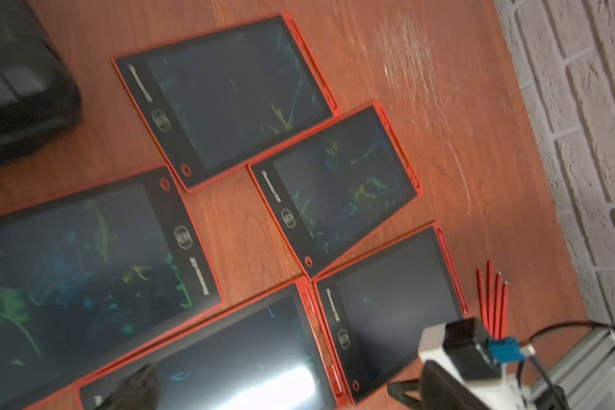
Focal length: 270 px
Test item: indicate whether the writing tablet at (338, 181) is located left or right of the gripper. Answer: right
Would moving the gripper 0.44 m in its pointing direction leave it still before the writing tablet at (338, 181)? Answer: Nope
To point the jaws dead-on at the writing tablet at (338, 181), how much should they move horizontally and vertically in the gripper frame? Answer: Right 0.058 m; down 0.025 m
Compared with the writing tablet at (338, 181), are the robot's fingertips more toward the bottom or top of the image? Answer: Bottom
